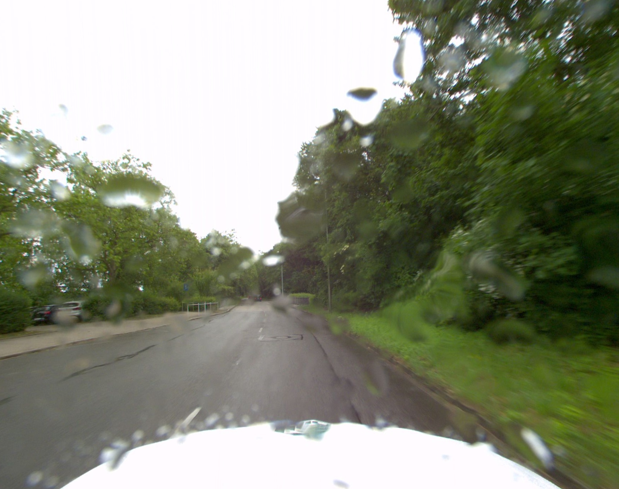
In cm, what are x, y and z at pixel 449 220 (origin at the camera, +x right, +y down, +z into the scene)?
(564, -89, 1462)

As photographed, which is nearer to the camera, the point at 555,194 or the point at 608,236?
the point at 608,236

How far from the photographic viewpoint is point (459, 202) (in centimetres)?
688

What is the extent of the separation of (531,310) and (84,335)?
17.0 metres

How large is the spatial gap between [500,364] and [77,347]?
13155mm

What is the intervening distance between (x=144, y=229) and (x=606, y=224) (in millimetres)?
25424

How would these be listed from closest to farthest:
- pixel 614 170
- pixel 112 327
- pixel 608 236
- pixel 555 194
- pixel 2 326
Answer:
pixel 614 170 < pixel 608 236 < pixel 555 194 < pixel 2 326 < pixel 112 327

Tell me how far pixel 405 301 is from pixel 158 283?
26.7 metres

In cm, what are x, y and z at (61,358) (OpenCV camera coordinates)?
(-708, 320, 946)

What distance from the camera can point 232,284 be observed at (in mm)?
65127

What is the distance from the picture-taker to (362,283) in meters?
18.5

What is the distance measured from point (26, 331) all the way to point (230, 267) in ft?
164

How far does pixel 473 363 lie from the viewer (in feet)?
18.5

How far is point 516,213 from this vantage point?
739cm

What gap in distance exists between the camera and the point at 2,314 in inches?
575

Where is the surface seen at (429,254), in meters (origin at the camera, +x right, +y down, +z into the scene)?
(5.19, 0.51, 15.50)

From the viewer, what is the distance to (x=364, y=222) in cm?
2140

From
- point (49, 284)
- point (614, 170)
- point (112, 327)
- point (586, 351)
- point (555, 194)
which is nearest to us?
point (586, 351)

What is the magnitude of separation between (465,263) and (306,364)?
4526 mm

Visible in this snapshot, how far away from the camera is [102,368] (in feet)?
25.0

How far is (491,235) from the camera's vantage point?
6989 millimetres

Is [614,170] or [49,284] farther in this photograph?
[49,284]

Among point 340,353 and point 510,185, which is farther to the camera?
point 340,353
